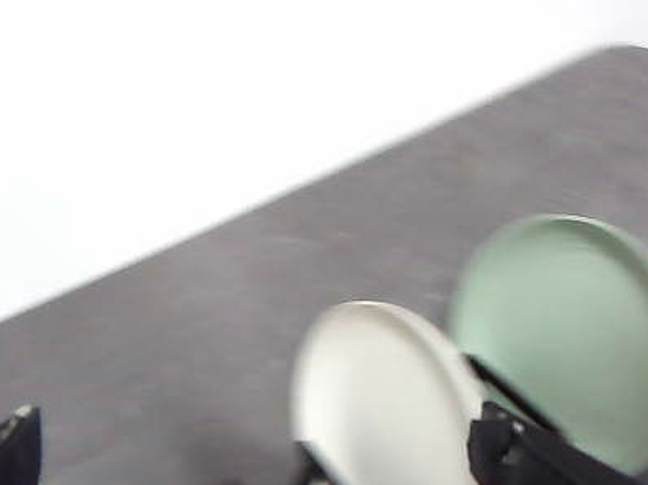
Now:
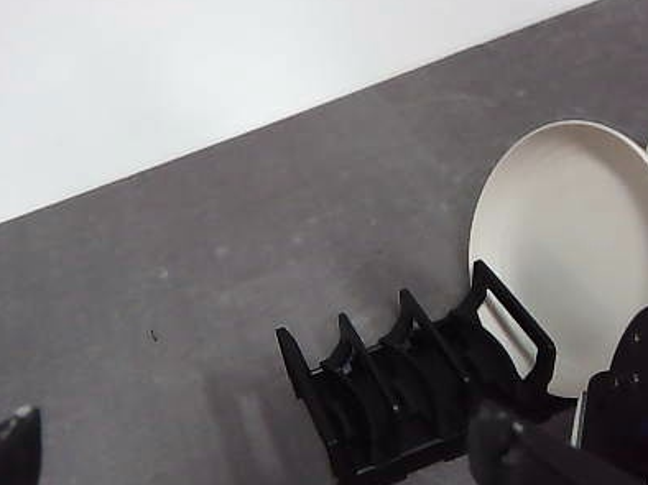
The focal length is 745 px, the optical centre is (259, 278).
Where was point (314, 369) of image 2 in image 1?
out of view
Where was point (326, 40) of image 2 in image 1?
[151, 192]
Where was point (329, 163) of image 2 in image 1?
[162, 320]
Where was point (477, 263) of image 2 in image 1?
[298, 445]
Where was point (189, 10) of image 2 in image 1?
[0, 176]
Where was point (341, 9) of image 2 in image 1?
[163, 162]
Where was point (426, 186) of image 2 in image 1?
[260, 341]
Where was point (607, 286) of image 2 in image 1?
[428, 469]
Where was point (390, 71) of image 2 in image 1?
[221, 215]
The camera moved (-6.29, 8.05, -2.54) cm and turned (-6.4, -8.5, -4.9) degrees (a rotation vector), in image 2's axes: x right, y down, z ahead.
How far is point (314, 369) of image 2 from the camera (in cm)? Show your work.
Match in image 1: out of view, so can't triangulate
Depth ≈ 62.7 cm
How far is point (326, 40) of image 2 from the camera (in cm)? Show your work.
Match in image 1: (151, 192)
Lens distortion: small
Without the rotation = (151, 192) rotated by (6.4, 8.5, 4.9) degrees = (273, 103)
Parallax in y = 103 - 40 = 63 px
Pixels from centre = 103 - 278 = -175 px
Depth = (focal length * move down - pixels from centre * move ahead) / parallax = (745 * 8.05 - (-175) * (-2.54)) / 63 = (5997.25 - 444.5) / 63 = 5552.75 / 63 = 88.1 cm
